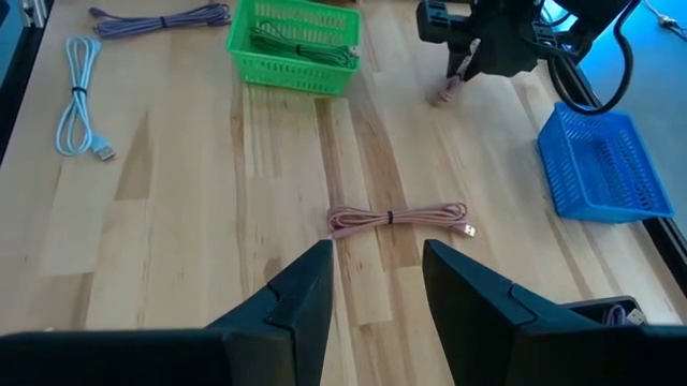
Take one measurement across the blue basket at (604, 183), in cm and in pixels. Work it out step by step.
Real size ≈ 12.7 cm
Edge pixels: (547, 178), (645, 151)
Apparent size = √((645 - 547)² + (178 - 151)²) = 102 px
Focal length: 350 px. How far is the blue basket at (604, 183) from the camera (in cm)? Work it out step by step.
Distance from the camera = focal length × real size / apparent size = 350 × 12.7 / 102 = 43.6 cm
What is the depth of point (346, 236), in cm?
36.9
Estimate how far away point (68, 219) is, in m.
0.32
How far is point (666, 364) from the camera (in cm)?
3.6
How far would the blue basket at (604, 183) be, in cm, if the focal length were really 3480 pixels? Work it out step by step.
Distance from the camera = focal length × real size / apparent size = 3480 × 12.7 / 102 = 433.3 cm
